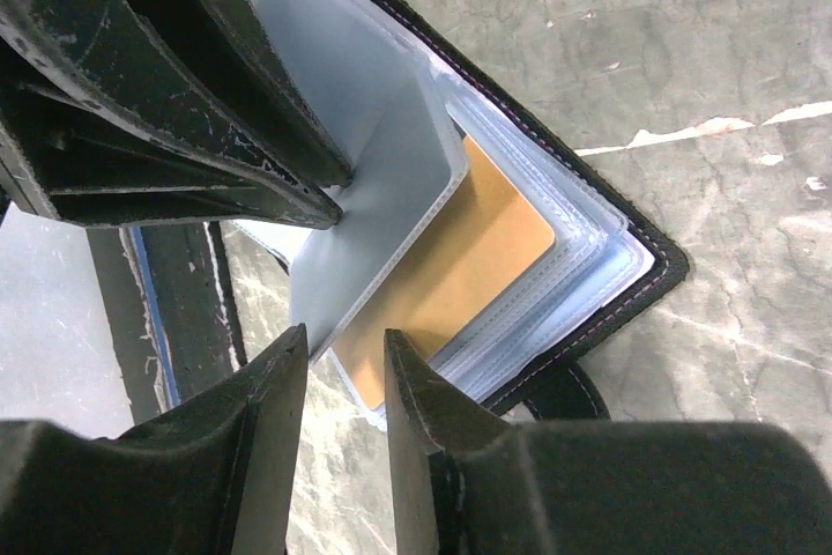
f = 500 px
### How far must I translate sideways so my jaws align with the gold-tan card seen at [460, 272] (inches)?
It comes to 1.3in to the right.

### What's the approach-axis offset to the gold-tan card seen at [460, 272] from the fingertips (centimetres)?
That'd be 0.6cm.

